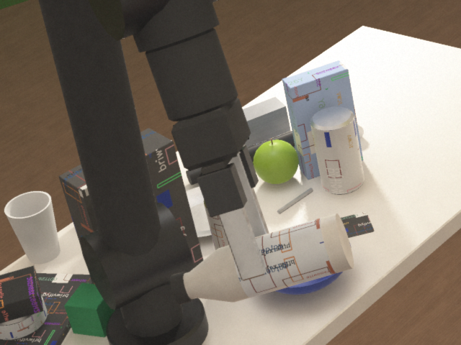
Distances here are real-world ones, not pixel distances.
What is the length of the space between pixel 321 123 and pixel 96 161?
0.483 metres

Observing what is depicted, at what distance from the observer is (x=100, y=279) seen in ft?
5.427

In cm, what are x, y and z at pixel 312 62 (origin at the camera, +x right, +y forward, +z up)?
(14.9, 234.0, 20.2)

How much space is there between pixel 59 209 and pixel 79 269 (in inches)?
78.46

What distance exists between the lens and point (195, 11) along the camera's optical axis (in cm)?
115.3

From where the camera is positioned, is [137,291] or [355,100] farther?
[355,100]

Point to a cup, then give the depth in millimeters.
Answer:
[34, 226], 1909 millimeters

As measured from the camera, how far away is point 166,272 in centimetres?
164.4

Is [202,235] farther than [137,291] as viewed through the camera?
Yes

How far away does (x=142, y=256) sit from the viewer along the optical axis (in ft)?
5.323

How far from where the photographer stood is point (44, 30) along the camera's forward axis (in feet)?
16.574

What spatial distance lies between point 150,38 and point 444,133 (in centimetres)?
98.2

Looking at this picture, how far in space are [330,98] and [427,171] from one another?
0.186 m

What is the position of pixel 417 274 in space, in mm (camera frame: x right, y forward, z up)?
(478, 3285, -261)

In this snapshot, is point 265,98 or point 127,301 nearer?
point 127,301

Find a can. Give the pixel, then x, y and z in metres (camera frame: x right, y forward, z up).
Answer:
(337, 150), at (0.159, 1.908, 0.033)

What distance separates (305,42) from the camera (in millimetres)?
4522

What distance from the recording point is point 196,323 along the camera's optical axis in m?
1.699

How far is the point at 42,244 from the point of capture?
1.932 m
